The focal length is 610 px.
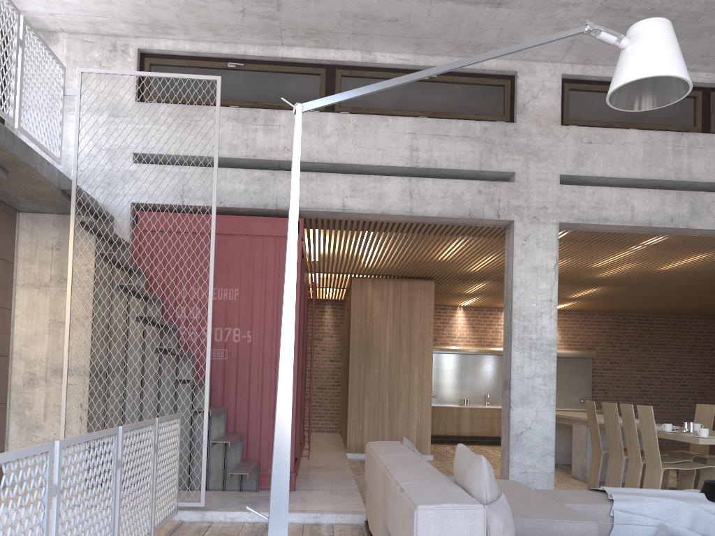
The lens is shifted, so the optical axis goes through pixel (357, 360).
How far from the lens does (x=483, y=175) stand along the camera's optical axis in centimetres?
719

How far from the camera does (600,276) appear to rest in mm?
10426

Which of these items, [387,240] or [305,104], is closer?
[305,104]

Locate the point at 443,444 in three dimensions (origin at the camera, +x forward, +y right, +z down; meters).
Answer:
(13.66, 1.91, 1.89)

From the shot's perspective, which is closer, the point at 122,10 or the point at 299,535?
the point at 299,535

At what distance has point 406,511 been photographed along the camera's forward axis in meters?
3.03

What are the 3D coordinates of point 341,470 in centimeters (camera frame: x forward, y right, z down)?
(854, -22, 154)

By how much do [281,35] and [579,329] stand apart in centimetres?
1087

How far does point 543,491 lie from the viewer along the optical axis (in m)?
5.31

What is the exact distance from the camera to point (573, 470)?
9.21 metres

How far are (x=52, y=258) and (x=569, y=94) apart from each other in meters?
6.20

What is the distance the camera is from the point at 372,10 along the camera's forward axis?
622 cm

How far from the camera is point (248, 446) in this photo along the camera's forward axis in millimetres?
6877

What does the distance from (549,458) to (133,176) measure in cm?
563

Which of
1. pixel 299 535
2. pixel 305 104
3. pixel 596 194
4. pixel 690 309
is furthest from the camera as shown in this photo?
pixel 690 309

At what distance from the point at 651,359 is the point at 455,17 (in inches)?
452

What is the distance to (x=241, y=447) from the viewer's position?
22.1 ft

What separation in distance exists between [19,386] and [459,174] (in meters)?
5.47

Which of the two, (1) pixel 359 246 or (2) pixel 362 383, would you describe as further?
(2) pixel 362 383

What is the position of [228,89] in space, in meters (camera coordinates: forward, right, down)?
(6.98, -1.47, -3.09)

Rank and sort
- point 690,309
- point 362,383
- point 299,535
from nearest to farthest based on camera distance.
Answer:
1. point 299,535
2. point 362,383
3. point 690,309

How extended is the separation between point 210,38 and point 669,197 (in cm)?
555

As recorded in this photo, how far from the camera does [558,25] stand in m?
6.39
